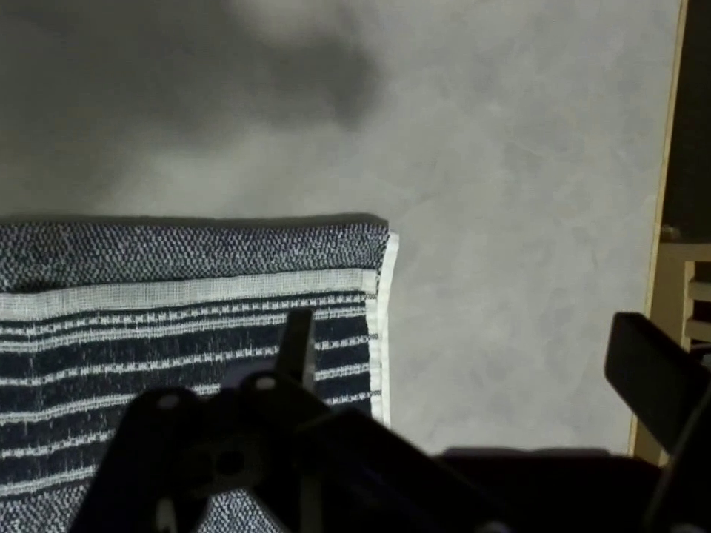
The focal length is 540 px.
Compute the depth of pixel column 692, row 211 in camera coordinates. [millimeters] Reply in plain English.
Seen from the camera, pixel column 692, row 211 lies at a depth of 1504 millimeters.
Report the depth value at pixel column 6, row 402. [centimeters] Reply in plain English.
In camera coordinates, pixel column 6, row 402 has a depth of 27.8 centimeters.
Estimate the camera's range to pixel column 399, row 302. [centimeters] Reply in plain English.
The estimated depth of pixel column 399, row 302 from the camera is 36.7 centimeters.
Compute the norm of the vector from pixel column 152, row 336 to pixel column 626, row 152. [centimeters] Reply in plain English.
The distance separating pixel column 152, row 336 and pixel column 626, row 152 is roughly 37.2 centimeters.
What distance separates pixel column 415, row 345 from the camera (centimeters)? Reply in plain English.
In this image, the depth of pixel column 415, row 345 is roughly 37.6 centimeters.
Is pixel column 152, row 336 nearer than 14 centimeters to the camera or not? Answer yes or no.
no
